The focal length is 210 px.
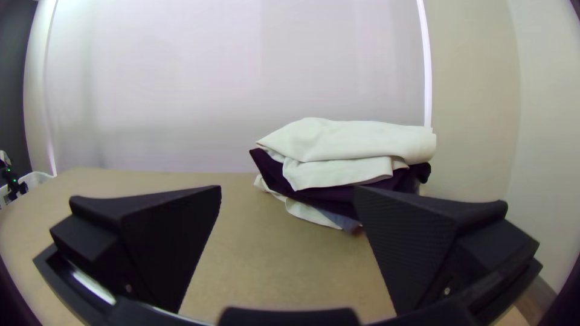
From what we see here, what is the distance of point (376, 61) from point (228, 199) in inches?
23.10

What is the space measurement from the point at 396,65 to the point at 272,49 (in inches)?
16.13

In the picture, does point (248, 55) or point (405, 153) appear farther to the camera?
point (248, 55)

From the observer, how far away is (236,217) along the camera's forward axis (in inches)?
13.52

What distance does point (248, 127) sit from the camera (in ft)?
2.058

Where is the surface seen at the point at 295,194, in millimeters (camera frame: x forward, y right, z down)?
(336, 9, 93)

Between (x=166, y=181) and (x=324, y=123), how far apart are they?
1.451 ft

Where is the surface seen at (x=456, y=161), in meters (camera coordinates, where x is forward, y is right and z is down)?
(0.571, 0.601, 0.084)

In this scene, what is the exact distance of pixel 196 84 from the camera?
593 mm

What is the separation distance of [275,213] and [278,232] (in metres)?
0.056

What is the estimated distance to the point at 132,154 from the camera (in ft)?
2.072

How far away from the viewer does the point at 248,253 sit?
0.252 metres

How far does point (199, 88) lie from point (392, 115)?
2.090ft

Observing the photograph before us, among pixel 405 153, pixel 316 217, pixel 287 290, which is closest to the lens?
pixel 287 290

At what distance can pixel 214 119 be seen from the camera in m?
0.618

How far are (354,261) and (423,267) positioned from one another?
0.220 metres

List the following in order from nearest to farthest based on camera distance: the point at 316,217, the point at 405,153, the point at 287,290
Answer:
the point at 287,290 < the point at 405,153 < the point at 316,217

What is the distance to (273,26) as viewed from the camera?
0.565 metres

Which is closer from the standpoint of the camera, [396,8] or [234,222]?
[234,222]

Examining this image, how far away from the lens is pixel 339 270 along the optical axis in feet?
0.703

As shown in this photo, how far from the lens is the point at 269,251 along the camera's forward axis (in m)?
0.257

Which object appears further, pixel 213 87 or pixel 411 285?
pixel 213 87

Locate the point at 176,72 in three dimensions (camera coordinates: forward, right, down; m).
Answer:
(0.580, -0.374, -0.217)
